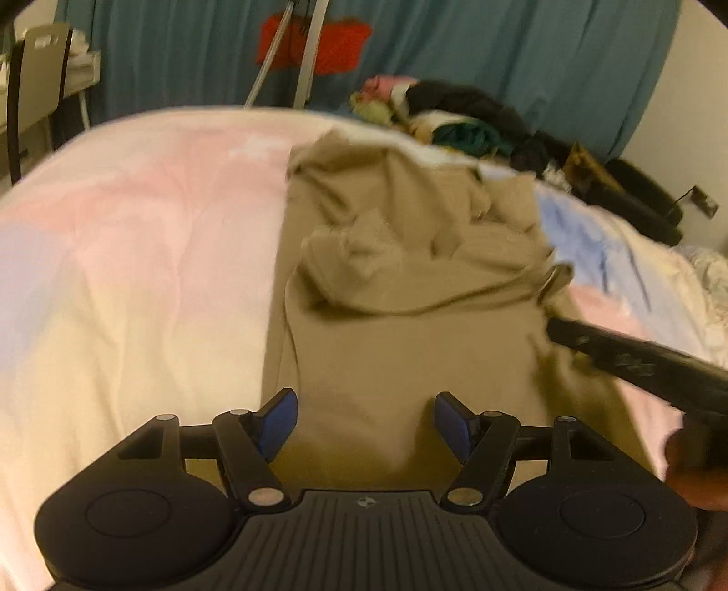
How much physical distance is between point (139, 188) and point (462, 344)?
1.085 ft

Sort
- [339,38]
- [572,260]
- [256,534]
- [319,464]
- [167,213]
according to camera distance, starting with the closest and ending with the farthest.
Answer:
[256,534] → [319,464] → [167,213] → [572,260] → [339,38]

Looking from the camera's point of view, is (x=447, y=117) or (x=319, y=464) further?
(x=447, y=117)

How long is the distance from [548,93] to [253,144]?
1.501 metres

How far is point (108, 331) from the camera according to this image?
0.169 m

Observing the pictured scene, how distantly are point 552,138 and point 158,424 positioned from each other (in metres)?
1.775

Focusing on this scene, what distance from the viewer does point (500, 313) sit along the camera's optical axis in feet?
0.725

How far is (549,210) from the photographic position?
0.458 metres

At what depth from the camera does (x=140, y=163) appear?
288 millimetres

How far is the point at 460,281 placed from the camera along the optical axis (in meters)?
0.211

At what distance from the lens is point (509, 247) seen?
24.2 cm

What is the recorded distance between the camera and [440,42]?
1.039 meters

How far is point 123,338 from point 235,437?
14.8 cm

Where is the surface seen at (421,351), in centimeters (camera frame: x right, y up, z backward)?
(2.8, -2.1, -18.7)

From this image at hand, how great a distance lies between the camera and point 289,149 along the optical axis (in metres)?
0.370

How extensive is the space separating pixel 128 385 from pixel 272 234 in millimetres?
166

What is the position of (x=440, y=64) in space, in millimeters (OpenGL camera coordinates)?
(294, 1058, -1113)

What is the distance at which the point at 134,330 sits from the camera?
17.6 cm

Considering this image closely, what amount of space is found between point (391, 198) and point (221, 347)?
0.563 ft

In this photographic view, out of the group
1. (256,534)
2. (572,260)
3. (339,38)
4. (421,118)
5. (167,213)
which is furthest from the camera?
(421,118)

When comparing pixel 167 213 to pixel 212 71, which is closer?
pixel 167 213

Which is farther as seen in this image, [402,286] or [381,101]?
[381,101]

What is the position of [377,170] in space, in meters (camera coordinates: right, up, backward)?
(0.006, 0.124, -0.274)
